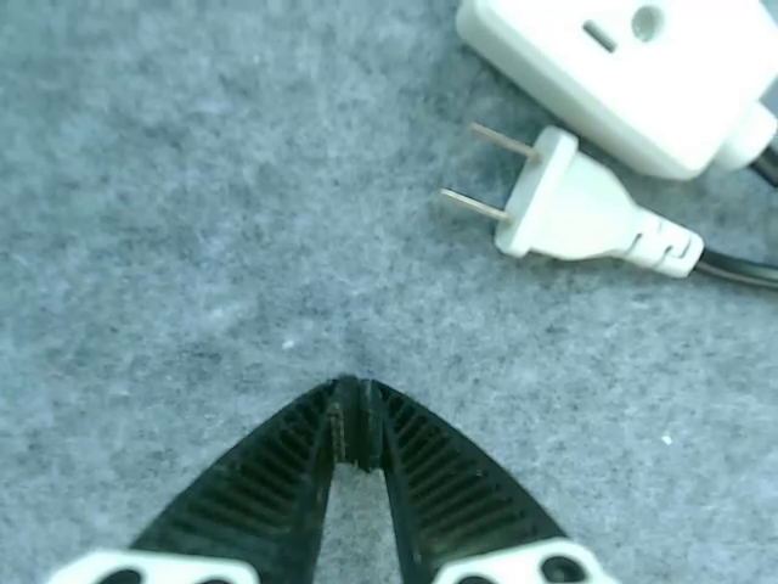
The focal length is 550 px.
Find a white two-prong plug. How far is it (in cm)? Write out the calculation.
Pixel: (571, 212)
Endpoints: (538, 252), (606, 167)
Size in the image = √((606 − 538)² + (252 − 167)²) = 109 px
Physical size ≈ 1.9 cm
Distance = focal length × physical size ÷ size in the image = 550 × 1.9 ÷ 109 = 9.6 cm
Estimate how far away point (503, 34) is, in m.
0.085
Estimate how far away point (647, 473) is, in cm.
12.8
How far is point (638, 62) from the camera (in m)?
0.087
